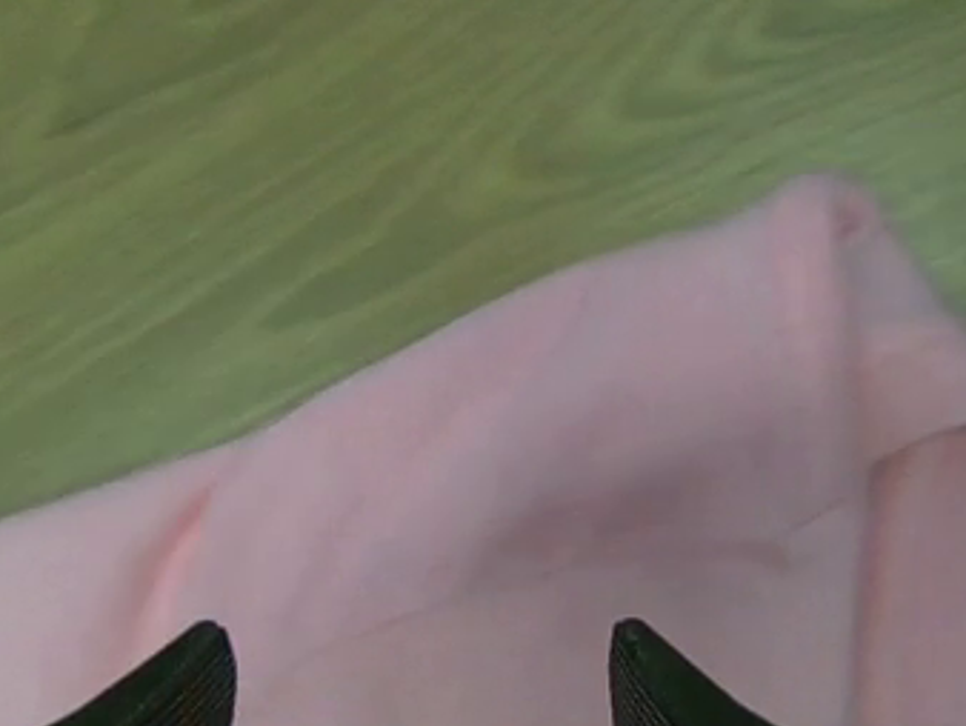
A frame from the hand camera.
What advance is still needed to bring the fingertips level with the pink cloth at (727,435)? Measure in cm. Answer: 5.7
In the left-right direction, how far is the pink cloth from the fingers? Measure in cm. Answer: 5.5 to the right
